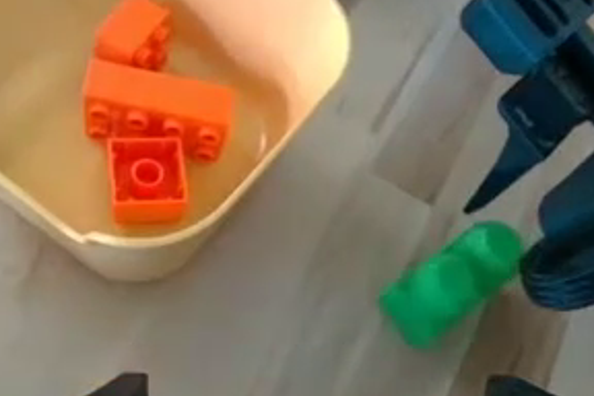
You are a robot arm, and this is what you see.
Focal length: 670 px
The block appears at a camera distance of 11.7in.
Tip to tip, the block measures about 2.8in.
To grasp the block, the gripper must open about 1.3in.
